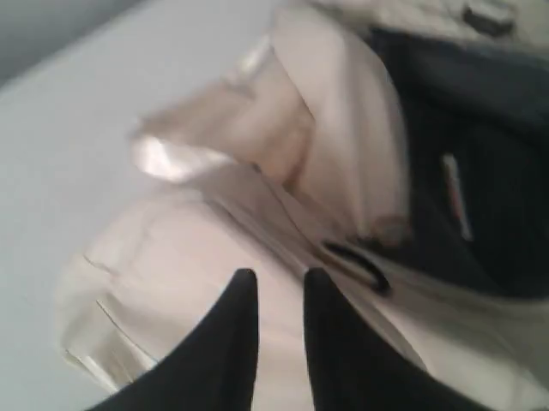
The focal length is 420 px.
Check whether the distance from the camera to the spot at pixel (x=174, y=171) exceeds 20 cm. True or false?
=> True.
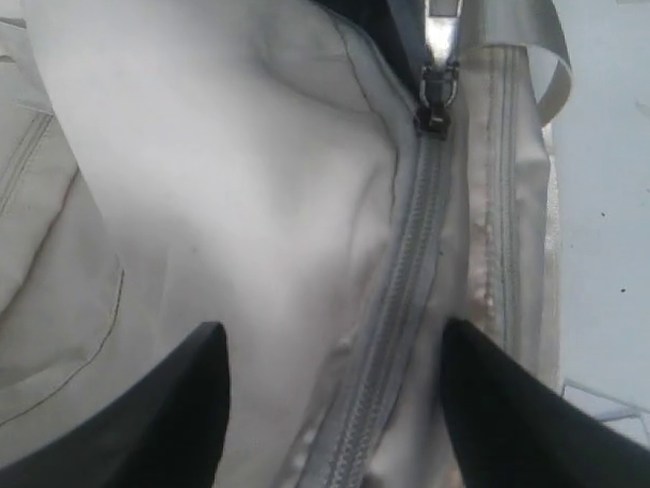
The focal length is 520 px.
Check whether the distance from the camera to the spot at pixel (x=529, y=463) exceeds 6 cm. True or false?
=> True.
